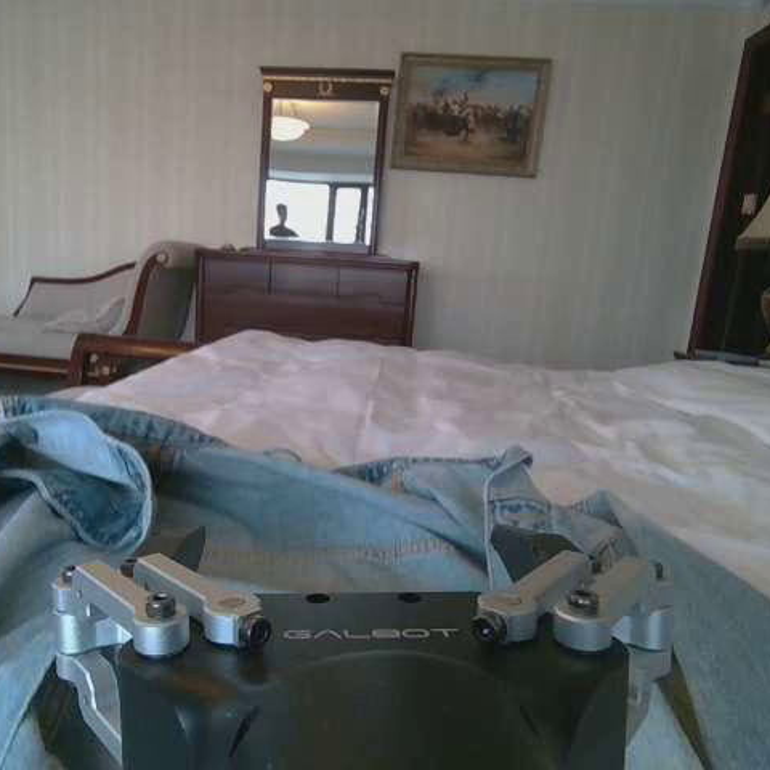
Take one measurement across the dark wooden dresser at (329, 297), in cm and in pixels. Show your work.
Real size: about 113.6 cm
Edges: (197, 296), (413, 299)
Size in the image = sqrt((413 - 197)^2 + (299 - 296)^2) = 216 px
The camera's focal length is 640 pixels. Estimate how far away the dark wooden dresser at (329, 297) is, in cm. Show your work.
Distance = focal length * real size / size in the image = 640 * 113.6 / 216 = 336.6 cm
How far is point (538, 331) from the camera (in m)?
3.640
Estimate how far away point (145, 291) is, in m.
3.137
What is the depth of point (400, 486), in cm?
59.0
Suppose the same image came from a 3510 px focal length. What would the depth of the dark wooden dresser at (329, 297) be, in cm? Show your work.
Distance = focal length * real size / size in the image = 3510 * 113.6 / 216 = 1846.0 cm
